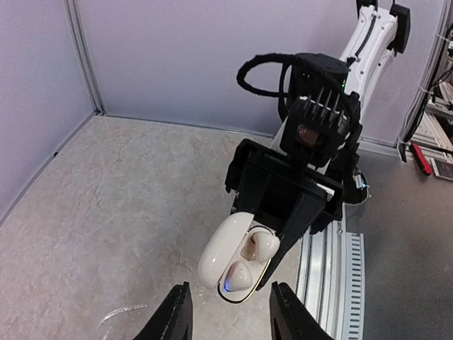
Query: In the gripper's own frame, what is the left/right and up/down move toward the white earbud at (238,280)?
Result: 0.5 cm to the right / 2.7 cm down.
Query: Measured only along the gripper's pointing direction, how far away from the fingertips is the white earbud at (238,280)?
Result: Approx. 3.0 cm.
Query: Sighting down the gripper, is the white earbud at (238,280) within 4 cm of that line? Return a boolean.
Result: true
